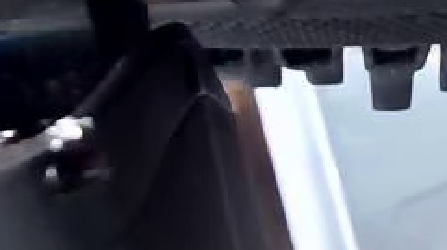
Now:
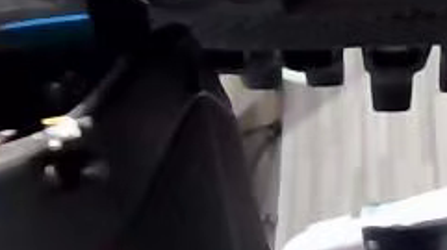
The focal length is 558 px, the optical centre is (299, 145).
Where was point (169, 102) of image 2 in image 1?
on the gripper
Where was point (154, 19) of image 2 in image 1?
on the gripper
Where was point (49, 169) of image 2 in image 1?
on the gripper
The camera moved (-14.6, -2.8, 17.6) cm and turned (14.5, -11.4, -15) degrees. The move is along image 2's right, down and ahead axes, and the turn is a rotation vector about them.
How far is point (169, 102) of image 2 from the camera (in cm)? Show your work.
Match in image 1: it moves with the camera, so can't triangulate
Depth by eye: about 6.2 cm
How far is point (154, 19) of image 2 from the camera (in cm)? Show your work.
Match in image 1: it moves with the camera, so can't triangulate
Depth by eye: about 7.0 cm
